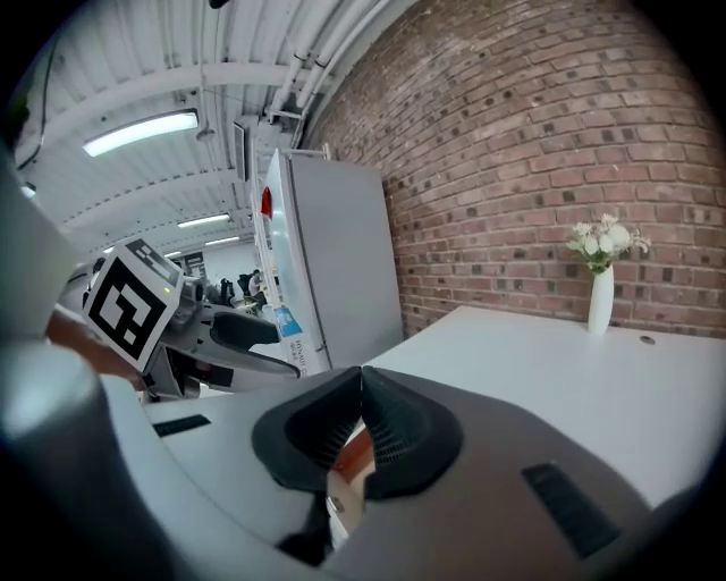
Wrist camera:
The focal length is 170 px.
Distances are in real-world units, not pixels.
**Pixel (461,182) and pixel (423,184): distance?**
19.6 centimetres

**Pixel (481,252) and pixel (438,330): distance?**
37.0 centimetres

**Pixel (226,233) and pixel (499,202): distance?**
515.3 centimetres

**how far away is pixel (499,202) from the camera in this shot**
50.3 centimetres

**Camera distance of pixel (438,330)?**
58.1 centimetres

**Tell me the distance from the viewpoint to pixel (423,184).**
74.0 centimetres

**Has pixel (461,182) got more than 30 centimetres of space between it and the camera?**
yes

